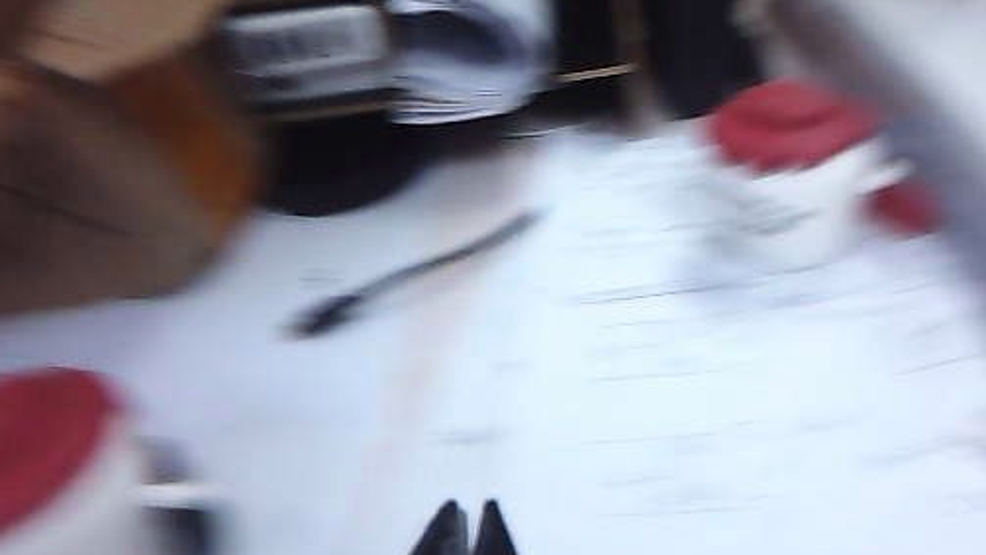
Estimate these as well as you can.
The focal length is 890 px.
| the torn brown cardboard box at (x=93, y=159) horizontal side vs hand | left |
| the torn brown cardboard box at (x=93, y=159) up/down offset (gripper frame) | down: 4 in |
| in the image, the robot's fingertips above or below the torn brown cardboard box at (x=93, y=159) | below |
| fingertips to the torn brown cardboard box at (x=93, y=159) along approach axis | 10 in |
